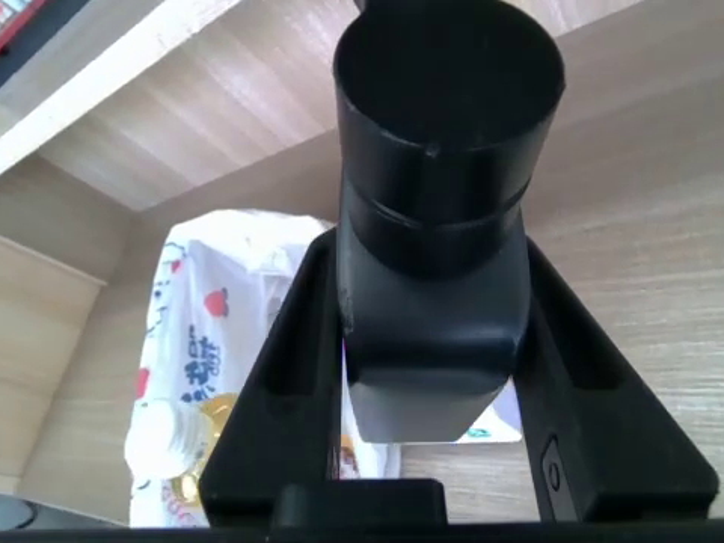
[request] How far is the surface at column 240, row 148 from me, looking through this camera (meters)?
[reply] 0.704 meters.
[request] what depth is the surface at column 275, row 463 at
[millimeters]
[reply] 71 millimeters.
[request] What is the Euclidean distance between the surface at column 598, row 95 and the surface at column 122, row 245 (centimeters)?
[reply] 79.8 centimeters.
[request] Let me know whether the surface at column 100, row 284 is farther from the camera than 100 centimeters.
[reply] No.
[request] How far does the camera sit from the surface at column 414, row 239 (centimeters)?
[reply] 7.9 centimeters.
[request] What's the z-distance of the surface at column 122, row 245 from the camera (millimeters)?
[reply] 886 millimeters.
